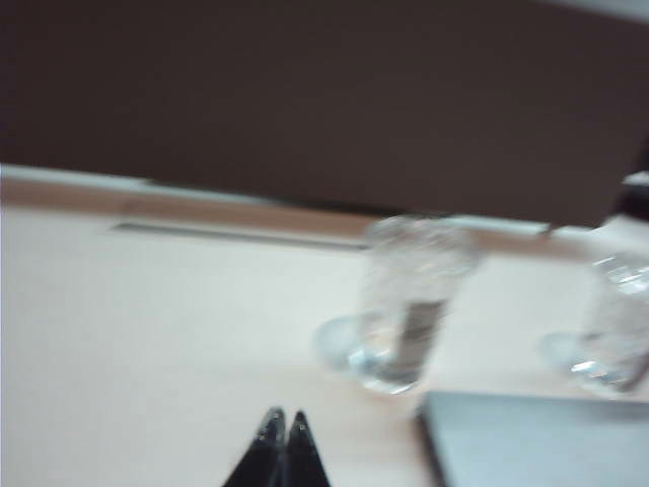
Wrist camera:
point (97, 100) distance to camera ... 62.8 centimetres.
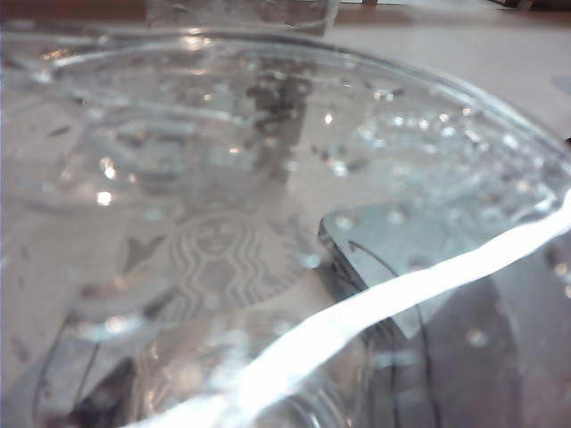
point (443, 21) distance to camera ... 65.0 centimetres.
